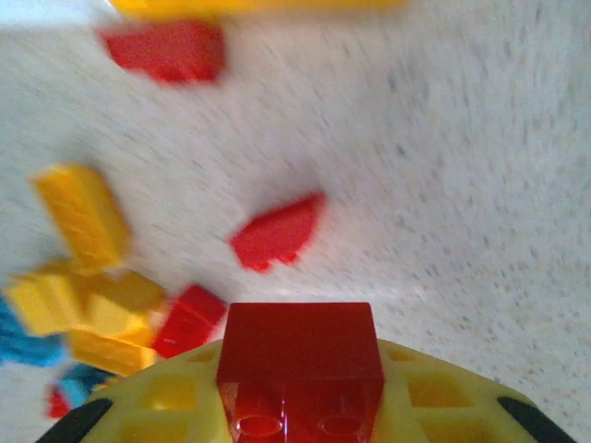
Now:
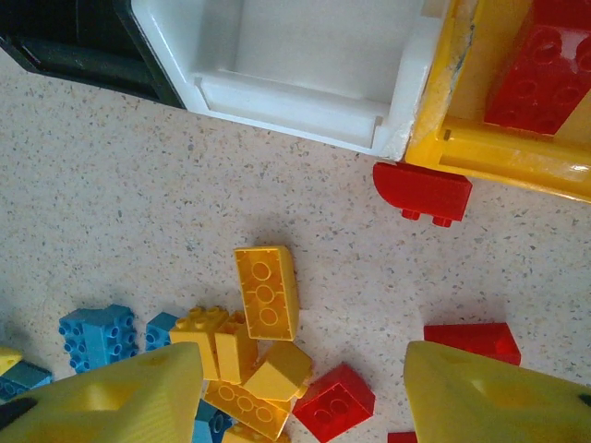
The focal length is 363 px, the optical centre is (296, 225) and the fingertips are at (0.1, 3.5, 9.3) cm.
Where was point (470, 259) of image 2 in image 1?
[264, 127]
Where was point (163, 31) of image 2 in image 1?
out of view
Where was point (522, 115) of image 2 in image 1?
out of view
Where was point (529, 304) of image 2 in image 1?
[337, 161]
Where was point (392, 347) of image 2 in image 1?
[229, 251]
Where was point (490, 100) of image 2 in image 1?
out of view
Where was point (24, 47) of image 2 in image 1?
out of view
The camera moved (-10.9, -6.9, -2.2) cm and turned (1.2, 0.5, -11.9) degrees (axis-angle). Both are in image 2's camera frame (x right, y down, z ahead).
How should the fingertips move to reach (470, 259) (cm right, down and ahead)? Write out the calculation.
In image 1: (264, 127)
Lens distortion: small
With the camera's turn undone = (264, 127) rotated by (-1.2, -0.5, 11.9) degrees = (281, 130)
Disparity in x = 281 − 470 = -189 px
Pixels from centre = 281 − 296 = -15 px
Depth = (focal length × move right − pixels from centre × move ahead) / disparity = (363 × (-10.9) − (-15) × (-2.2)) / (-189) = (-3956.7 − 33) / (-189) = -3989.7 / (-189) = 21.1 cm
Right of the camera = (x − centre x) × depth / focal length = (470 − 296) × 21.1 / 363 = 10.1 cm
Down from the camera = (y − centre y) × depth / focal length = (259 − 225) × 21.1 / 363 = 2.0 cm
From the fingertips = (right, down, depth) − fingertips = (10.1, 2.0, 21.1) − (0.1, 3.5, 9.3) = (10.0, -1.5, 11.8) cm
Would closing now pinch that exact spot? no
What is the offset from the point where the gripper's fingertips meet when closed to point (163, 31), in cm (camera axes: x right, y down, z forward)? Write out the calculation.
In image 1: out of view, so can't triangulate
Estimated depth ≈ 15.5 cm
Right of the camera ≈ -5.8 cm
Down from the camera ≈ -8.4 cm
From the fingertips = (right, down, depth) − fingertips = (-5.8, -8.4, 15.5) − (0.1, 3.5, 9.3) = (-5.9, -11.9, 6.2) cm
Would closing now pinch that exact spot? no
